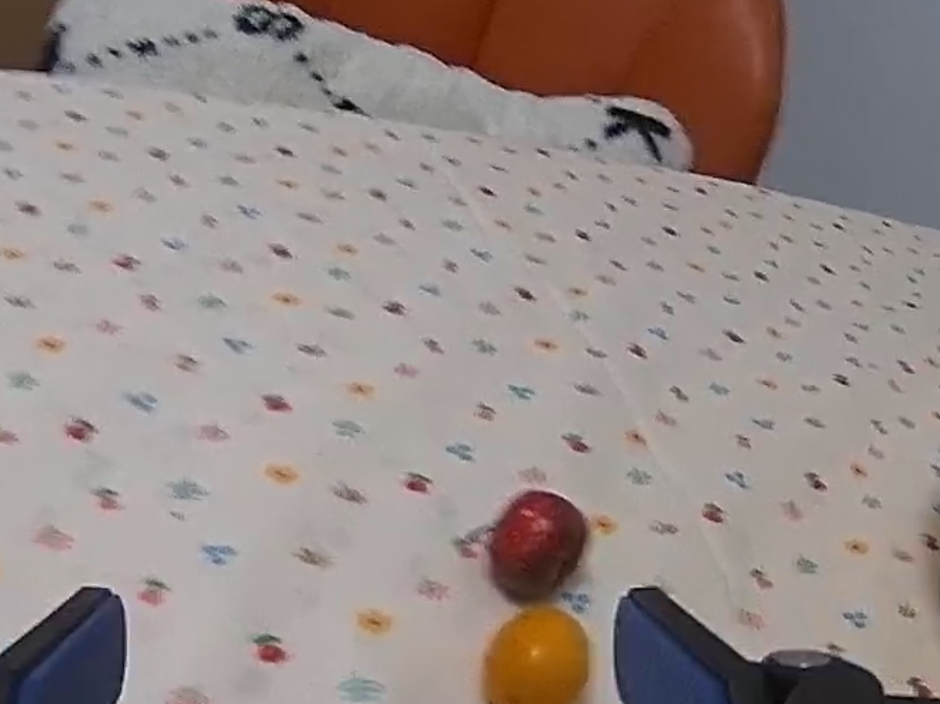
Q1. Is the dark red fruit at (537,539) too wide for fingers limited to a 4.8 centimeters opening? Yes or no?
A1. no

Q2. From the camera's view, to reach the small orange fruit at (537,663), which way must the white cushion at (371,71) travel horizontally?
A2. right

Q3. Ignoring left and right, is the small orange fruit at (537,663) up or down from the dark red fruit at (537,539) in the picture?
A3. down

Q4. Compared to the dark red fruit at (537,539), does the white cushion at (371,71) lie to the left or the right in this wrist-camera image?
A4. left

Q5. From what you can see on screen, is the small orange fruit at (537,663) up or down from the white cushion at (371,71)?
A5. down

Q6. To be at the small orange fruit at (537,663), must the white cushion at (371,71) go farther from the camera or closer to it?
A6. closer

